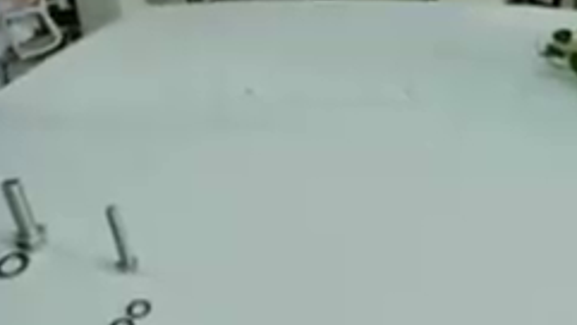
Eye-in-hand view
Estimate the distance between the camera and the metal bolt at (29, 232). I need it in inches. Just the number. 17.1
